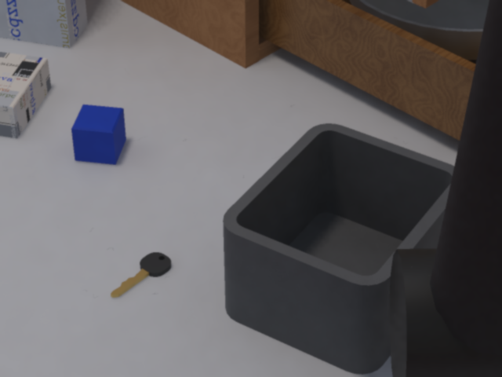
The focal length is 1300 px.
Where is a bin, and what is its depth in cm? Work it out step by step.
Position in the image: (340, 224)
Opposite edges: (282, 341), (371, 136)
Size in pixels = sqrt((371 - 282)^2 + (341 - 136)^2) = 223 px
Actual size ≈ 14.6 cm
Depth = focal length * actual size / size in pixels = 1300 * 14.6 / 223 = 85.1 cm
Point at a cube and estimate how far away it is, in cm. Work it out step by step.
Position in the image: (99, 134)
Opposite edges: (96, 163), (101, 106)
Size in pixels = sqrt((101 - 96)^2 + (163 - 106)^2) = 57 px
Actual size ≈ 4.1 cm
Depth = focal length * actual size / size in pixels = 1300 * 4.1 / 57 = 93.5 cm
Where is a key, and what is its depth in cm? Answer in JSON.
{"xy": [147, 268], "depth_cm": 84.1}
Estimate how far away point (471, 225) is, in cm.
53.3
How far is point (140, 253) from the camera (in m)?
0.858
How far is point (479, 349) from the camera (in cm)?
59.9
